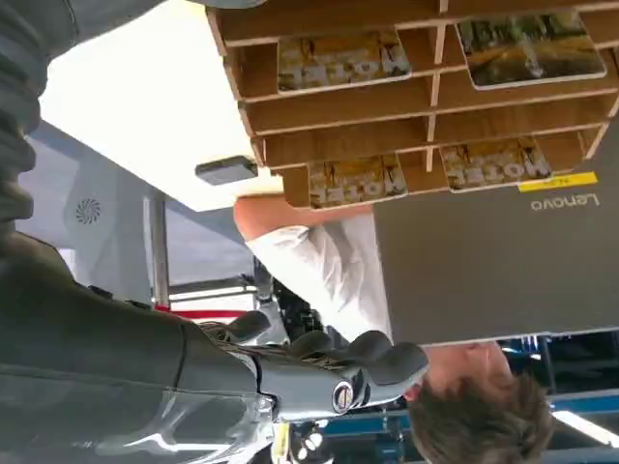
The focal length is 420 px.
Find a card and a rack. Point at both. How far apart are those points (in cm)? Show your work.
Card: at (528, 48), depth ~ 16.9 cm
Rack: at (445, 105), depth ~ 21.1 cm
Gap in the image plane ~ 2.3 cm
Depth gap = 21.1 - 16.9 = 4.2 cm
Distance = sqrt(gap in the image plane**2 + depth gap**2) = sqrt(2.3**2 + 4.2**2) = 4.8 cm
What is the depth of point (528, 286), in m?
0.341
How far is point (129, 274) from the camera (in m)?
1.384
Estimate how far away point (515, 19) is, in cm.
17.5
